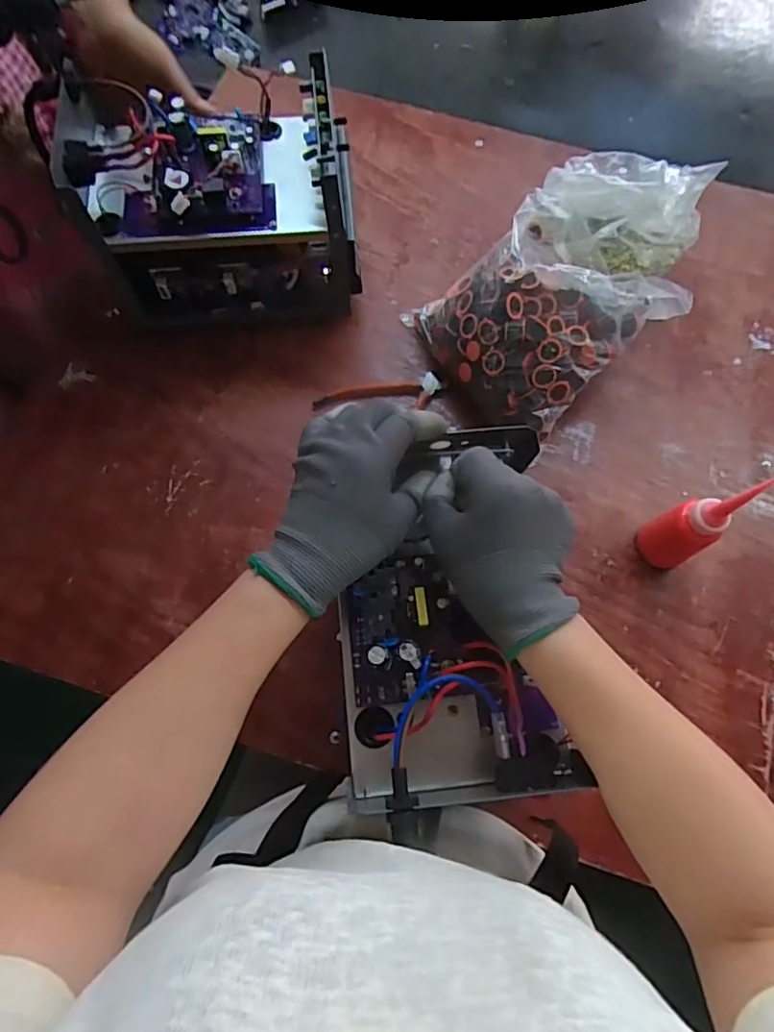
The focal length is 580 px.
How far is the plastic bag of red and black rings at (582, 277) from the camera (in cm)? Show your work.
Endpoints: (477, 405), (724, 161)
True size ≈ 35.2 cm
Size in pixels = √((724 - 477)² + (405 - 161)²) = 347 px
Distance from the camera = focal length · true size / size in pixels = 580 · 35.2 / 347 = 58.8 cm
